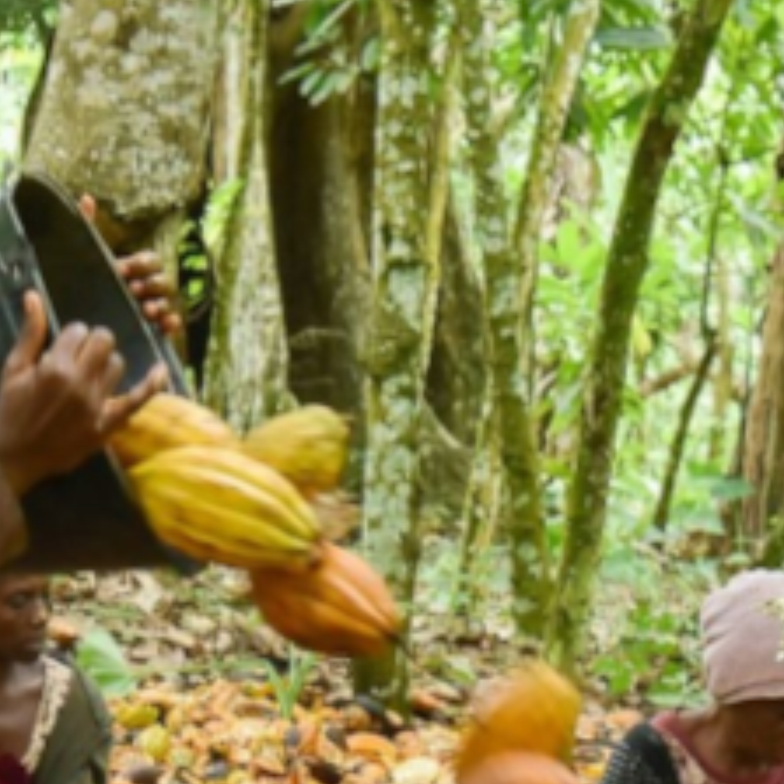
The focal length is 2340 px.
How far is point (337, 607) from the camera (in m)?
1.851
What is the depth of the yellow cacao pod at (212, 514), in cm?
180.1
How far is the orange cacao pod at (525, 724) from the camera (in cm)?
209.7
